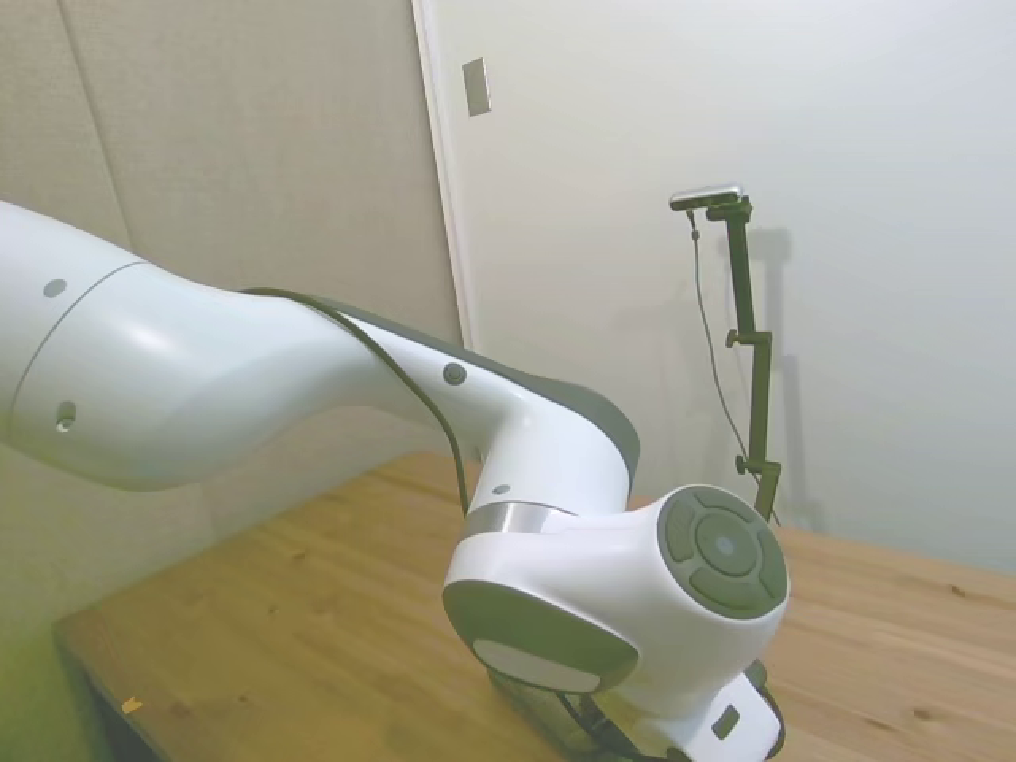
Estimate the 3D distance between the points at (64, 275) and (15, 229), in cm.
3.4
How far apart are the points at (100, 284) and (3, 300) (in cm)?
3.6
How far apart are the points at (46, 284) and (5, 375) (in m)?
0.042
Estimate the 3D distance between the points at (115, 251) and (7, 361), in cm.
7.1
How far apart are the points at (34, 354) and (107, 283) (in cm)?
4.4
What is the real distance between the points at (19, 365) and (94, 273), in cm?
5.0
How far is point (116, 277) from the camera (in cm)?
29.4
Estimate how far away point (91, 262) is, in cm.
28.7
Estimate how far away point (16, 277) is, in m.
0.269
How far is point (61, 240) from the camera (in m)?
0.289
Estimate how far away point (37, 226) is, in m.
0.290
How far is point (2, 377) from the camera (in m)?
0.265
